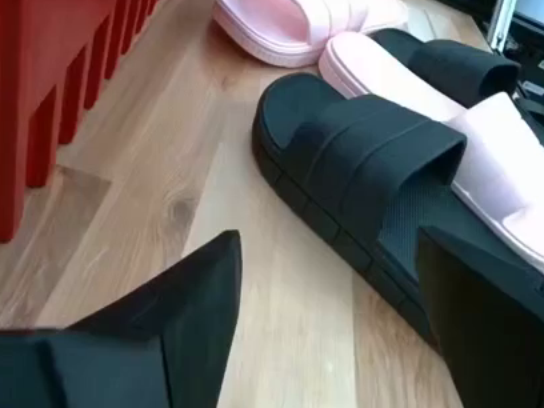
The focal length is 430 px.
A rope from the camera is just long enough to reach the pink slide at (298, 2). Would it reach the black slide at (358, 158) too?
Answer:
yes
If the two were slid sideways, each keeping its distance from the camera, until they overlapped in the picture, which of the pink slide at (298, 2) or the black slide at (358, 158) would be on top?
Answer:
the black slide
